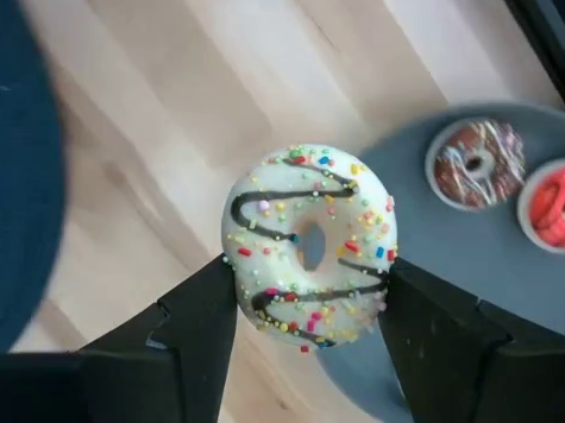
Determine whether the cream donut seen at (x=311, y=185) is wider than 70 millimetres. No.
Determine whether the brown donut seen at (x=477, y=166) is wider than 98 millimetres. No.
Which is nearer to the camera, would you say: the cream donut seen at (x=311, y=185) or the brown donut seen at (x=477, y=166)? cream donut
